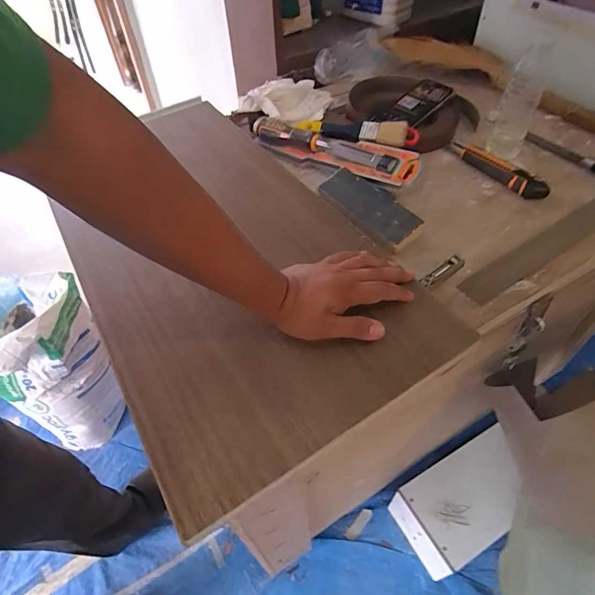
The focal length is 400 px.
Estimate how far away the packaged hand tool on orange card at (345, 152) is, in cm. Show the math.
Edges: (252, 132), (418, 171)
Physical size ≈ 28.6 cm
Apparent size = √((418 − 252)² + (171 − 132)²) = 171 px
Distance from the camera = focal length × physical size / apparent size = 400 × 28.6 / 171 = 66.9 cm
